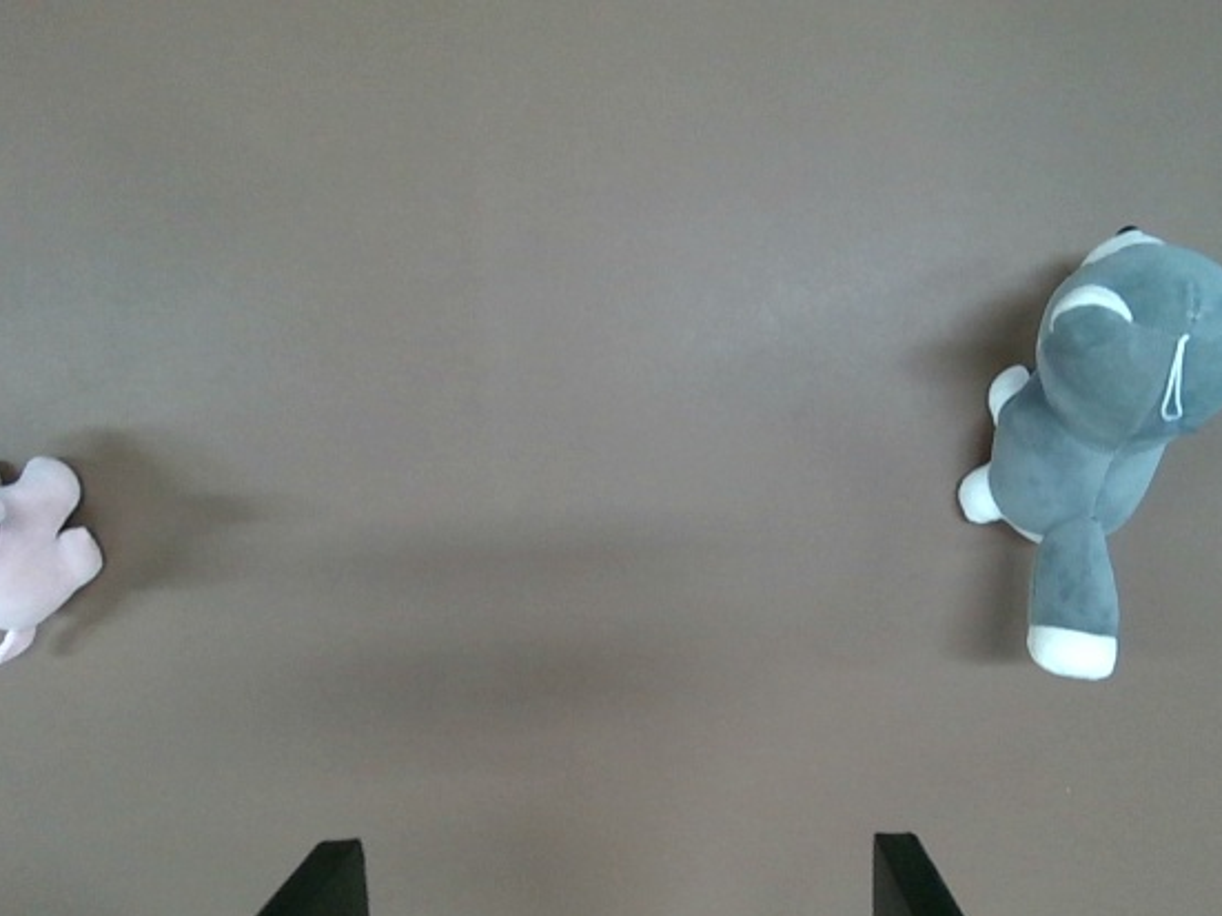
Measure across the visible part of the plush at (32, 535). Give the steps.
Real size ≈ 13.3 cm
Edge pixels: (32, 460), (32, 639)
Size in pixels = 639 - 460 = 179 px
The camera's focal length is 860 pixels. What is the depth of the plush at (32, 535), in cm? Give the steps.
Depth = focal length · real size / size in pixels = 860 · 13.3 / 179 = 63.9 cm
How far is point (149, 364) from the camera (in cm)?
61.5
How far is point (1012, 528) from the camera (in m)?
0.62
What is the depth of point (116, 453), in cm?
62.5
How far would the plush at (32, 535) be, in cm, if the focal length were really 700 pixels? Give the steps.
Depth = focal length · real size / size in pixels = 700 · 13.3 / 179 = 52.0 cm
